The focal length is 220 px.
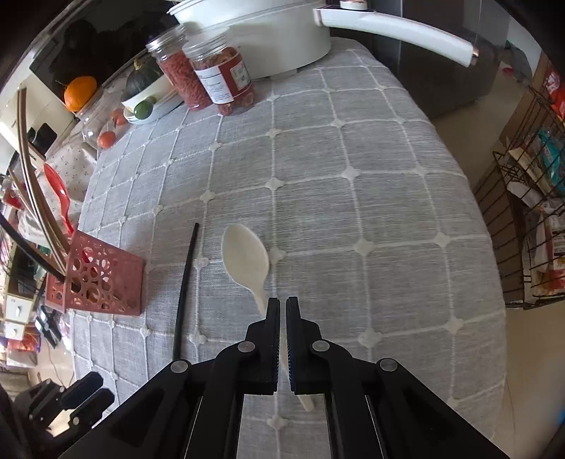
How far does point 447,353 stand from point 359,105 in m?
0.27

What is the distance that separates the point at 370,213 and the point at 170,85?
13.49 inches

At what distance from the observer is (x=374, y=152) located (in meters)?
0.18

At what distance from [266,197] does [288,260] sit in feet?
0.21

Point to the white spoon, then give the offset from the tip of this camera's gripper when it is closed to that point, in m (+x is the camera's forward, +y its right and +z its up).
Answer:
(245, 257), offset (0.051, -0.034, 0.029)

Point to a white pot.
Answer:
[268,31]

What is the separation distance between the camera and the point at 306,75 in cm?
23.8

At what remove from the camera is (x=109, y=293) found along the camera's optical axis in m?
0.15

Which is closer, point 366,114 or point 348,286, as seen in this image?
point 348,286

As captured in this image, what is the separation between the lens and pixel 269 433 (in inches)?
5.18

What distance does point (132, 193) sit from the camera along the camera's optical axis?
248 millimetres

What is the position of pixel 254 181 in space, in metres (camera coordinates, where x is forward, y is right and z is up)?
(0.204, -0.029, 0.065)

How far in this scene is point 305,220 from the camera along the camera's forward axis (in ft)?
0.59

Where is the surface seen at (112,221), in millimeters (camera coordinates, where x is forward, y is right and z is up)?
(244, -251, 39)

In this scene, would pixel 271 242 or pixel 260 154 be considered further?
pixel 260 154

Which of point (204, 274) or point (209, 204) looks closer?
point (204, 274)

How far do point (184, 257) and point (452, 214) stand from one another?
25.6 centimetres

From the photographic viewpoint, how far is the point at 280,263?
175mm

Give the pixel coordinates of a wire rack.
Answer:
(530, 226)

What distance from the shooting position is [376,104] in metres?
0.20
